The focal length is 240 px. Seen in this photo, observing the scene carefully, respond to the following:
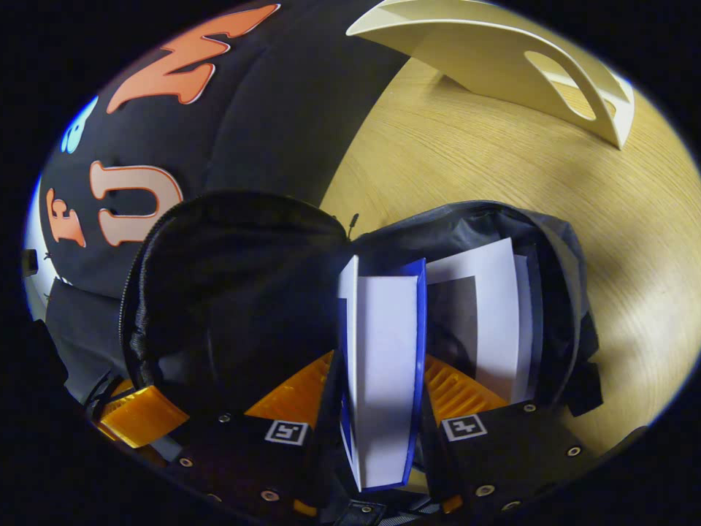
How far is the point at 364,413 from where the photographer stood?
0.307ft

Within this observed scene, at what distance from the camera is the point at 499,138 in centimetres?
17.3

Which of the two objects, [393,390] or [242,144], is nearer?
[393,390]

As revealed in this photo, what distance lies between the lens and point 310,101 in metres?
0.38

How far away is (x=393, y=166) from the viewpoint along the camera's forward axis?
1.127ft

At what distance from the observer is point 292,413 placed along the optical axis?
7.2 centimetres

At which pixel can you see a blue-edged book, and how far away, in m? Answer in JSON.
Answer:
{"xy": [385, 314], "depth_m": 0.106}

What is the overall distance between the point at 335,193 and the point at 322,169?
0.264 ft

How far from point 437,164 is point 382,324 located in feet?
0.81

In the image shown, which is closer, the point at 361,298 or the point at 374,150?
the point at 361,298

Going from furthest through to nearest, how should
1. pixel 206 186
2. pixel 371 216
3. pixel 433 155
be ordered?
pixel 206 186, pixel 371 216, pixel 433 155

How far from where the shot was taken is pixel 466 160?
0.21 metres

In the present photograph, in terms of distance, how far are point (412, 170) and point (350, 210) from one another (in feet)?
0.62

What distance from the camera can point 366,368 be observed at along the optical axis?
10.0cm

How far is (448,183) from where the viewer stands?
0.785ft

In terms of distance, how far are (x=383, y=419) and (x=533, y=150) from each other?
261 millimetres

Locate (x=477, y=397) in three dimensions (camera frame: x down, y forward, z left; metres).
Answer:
(0.066, 0.074, -0.054)

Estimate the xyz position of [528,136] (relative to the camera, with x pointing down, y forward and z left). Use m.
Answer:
(-0.140, 0.140, -0.164)
